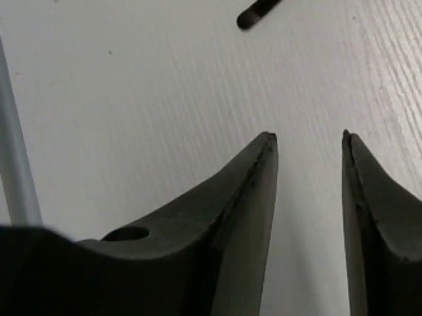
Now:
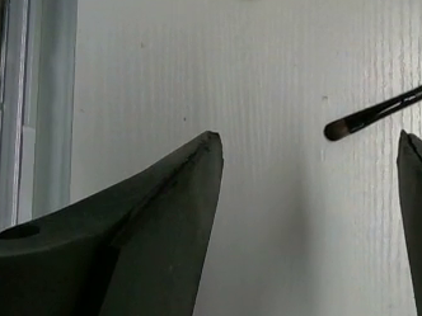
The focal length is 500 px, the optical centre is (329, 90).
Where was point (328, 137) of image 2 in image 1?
[242, 27]
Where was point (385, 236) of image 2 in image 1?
[320, 99]
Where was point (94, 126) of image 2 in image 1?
[32, 83]
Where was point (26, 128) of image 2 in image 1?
out of view
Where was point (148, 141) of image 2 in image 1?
[83, 81]
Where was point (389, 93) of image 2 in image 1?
out of view
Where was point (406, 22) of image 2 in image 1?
out of view
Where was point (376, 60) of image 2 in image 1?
out of view
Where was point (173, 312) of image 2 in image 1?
on the gripper
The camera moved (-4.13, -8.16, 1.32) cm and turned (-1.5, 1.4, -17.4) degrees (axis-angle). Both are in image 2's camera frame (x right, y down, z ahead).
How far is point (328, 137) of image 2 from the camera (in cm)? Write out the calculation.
In image 1: (242, 27)
Lens distortion: small
Corrected for the turn = (242, 27) rotated by (1.5, -1.4, 17.4) degrees = (254, -12)
Disparity in y = -12 - 137 = -149 px
Pixels from centre = -12 - 90 = -102 px
Depth = (focal length * move down - pixels from centre * move ahead) / disparity = (500 * (-8.16) - (-102) * 1.32) / (-149) = (-4080 - (-134.64)) / (-149) = -3945.36 / (-149) = 26.5 cm
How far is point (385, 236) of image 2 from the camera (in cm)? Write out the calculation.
In image 1: (320, 99)
Lens distortion: small
Corrected for the turn = (320, 99) rotated by (1.5, -1.4, 17.4) degrees = (308, 81)
Disparity in y = 81 - 236 = -155 px
Pixels from centre = 81 - 90 = -9 px
Depth = (focal length * move down - pixels from centre * move ahead) / disparity = (500 * (-8.16) - (-9) * 1.32) / (-155) = (-4080 - (-11.88)) / (-155) = -4068.12 / (-155) = 26.2 cm
